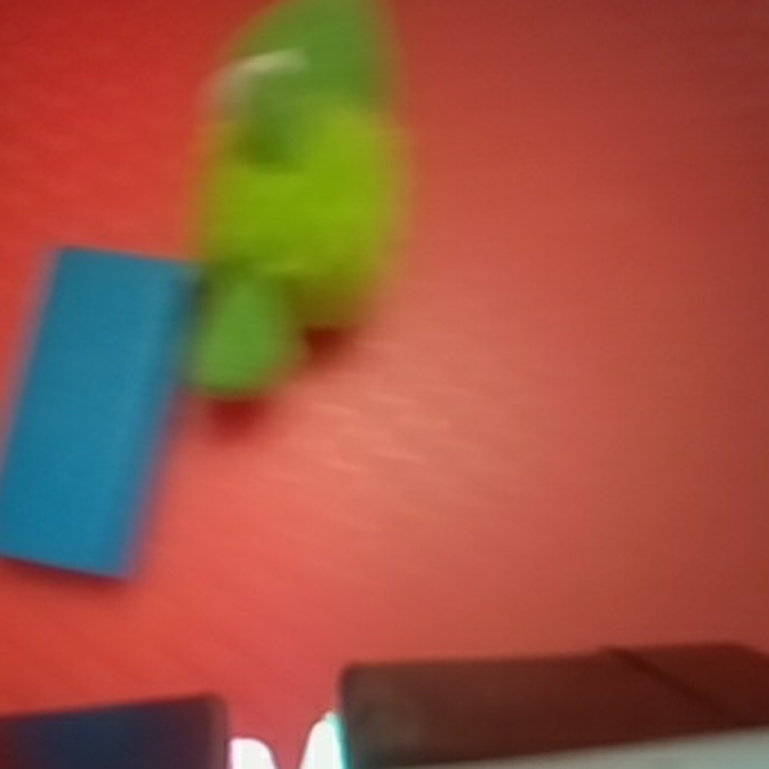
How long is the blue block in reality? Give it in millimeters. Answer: The longest measurement of the blue block is around 61 mm.
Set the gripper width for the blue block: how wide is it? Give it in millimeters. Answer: To grasp the blue block, the gripper must open about 28 mm.
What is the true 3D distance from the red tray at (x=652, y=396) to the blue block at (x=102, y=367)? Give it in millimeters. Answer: As the crow flies, the red tray at (x=652, y=396) to the blue block at (x=102, y=367) is 115 mm.
